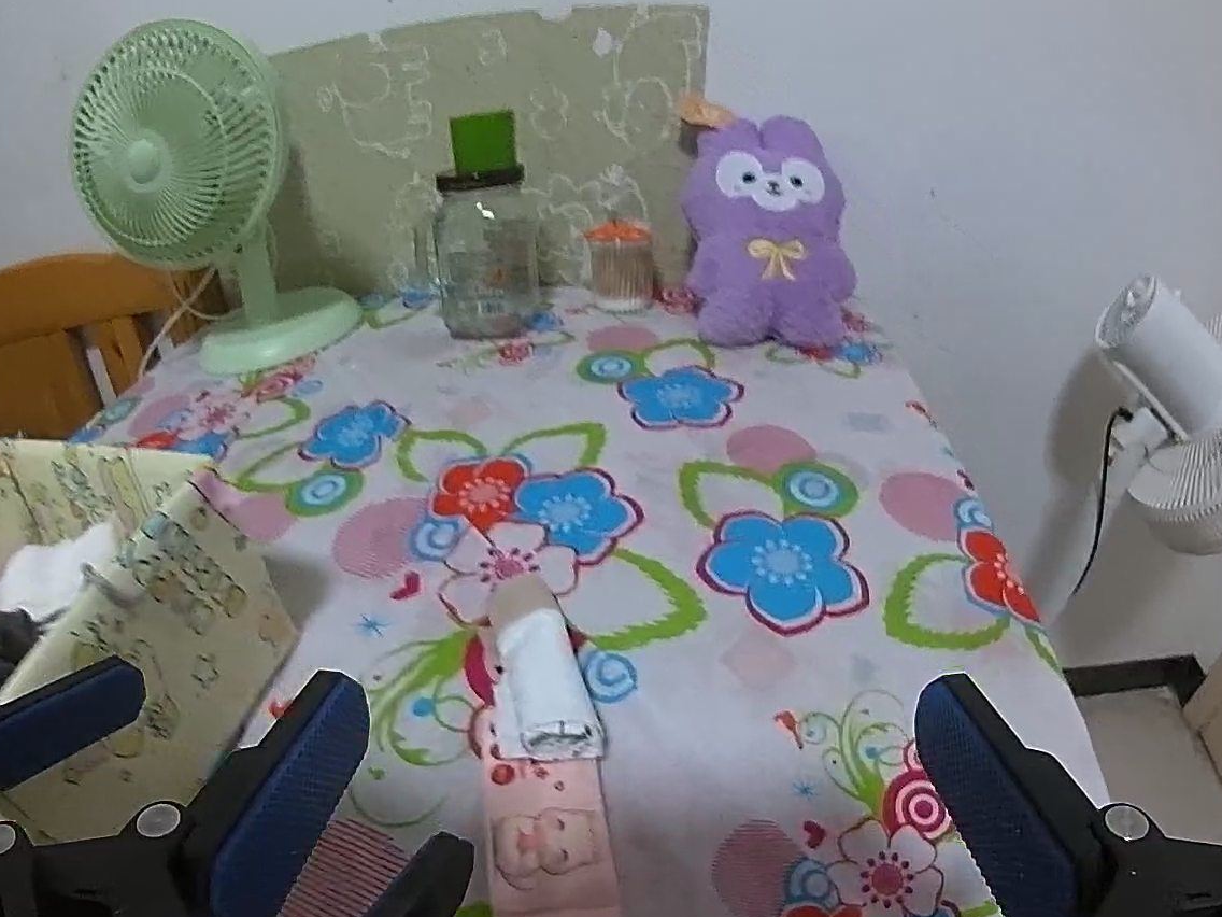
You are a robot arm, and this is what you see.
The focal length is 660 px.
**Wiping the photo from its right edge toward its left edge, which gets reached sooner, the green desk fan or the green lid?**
the green lid

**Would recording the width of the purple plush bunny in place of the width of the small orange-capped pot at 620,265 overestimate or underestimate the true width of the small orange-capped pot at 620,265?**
overestimate

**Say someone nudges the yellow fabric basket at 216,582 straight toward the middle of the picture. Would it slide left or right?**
right

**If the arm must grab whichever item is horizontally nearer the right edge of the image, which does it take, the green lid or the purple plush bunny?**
the purple plush bunny

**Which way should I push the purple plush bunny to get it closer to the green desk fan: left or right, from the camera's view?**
left

